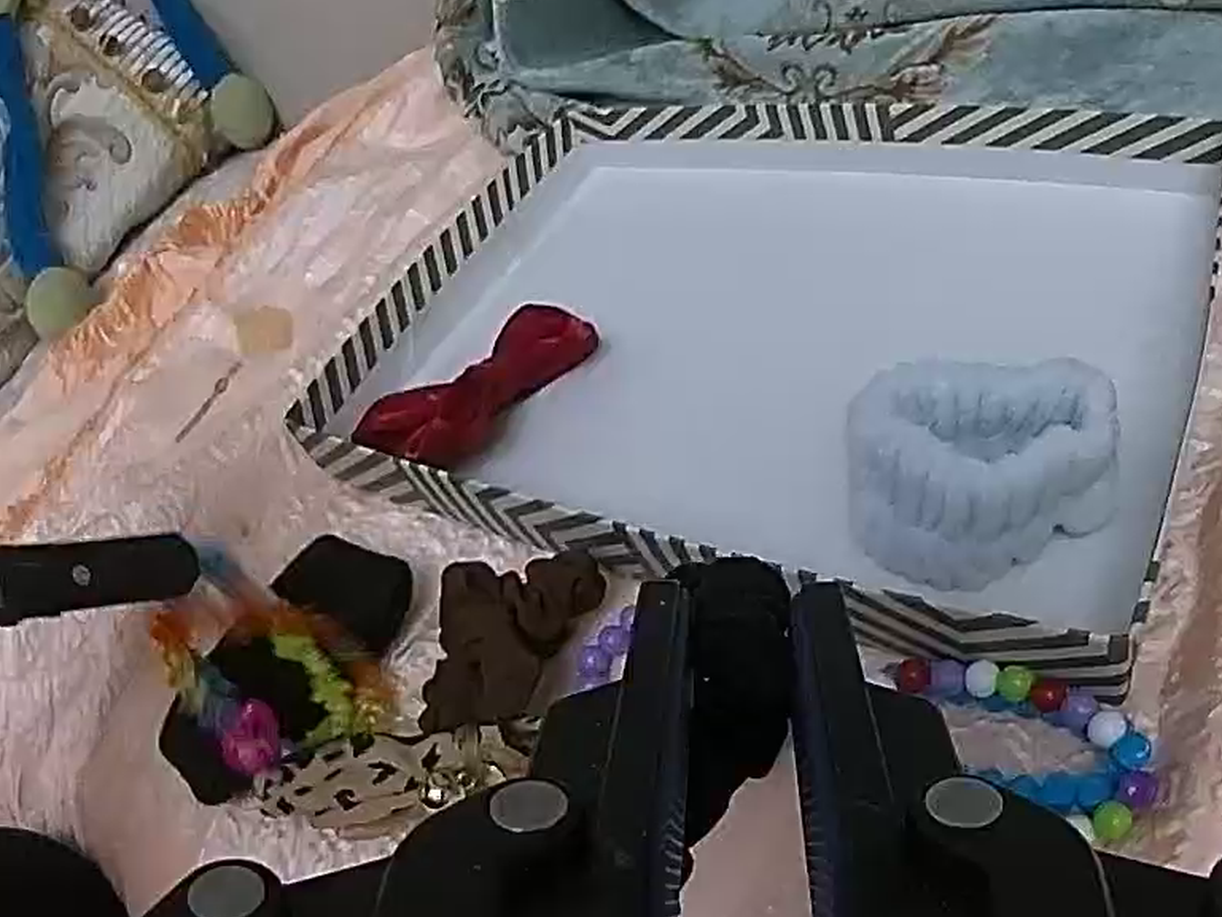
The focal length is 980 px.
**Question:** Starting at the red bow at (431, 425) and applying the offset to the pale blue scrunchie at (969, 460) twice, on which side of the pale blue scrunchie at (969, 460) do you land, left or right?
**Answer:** right

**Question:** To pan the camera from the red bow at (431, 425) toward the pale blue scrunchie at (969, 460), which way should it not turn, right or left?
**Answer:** left

